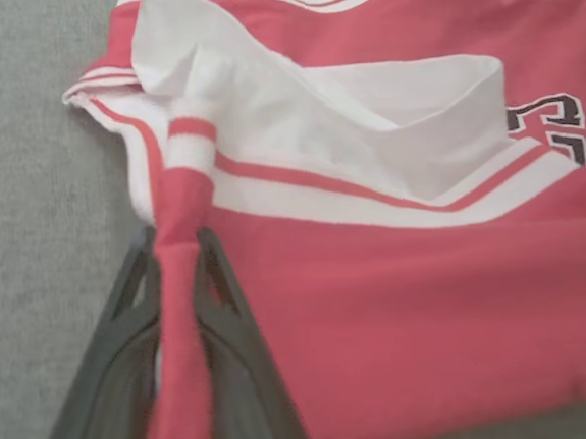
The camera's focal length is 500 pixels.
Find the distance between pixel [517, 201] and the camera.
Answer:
Somewhere near 197 mm.
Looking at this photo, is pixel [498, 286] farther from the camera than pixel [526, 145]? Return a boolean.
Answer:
false
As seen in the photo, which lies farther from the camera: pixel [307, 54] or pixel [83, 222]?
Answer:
Probably pixel [307, 54].
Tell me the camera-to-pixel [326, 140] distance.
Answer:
182 mm, roughly.
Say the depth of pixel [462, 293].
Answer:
155 mm from the camera.
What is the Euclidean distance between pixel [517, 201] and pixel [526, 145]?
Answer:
Approximately 34 mm.
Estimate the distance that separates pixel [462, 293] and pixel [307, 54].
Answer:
It's about 127 mm.
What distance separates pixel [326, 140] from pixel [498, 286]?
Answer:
I get 70 mm.
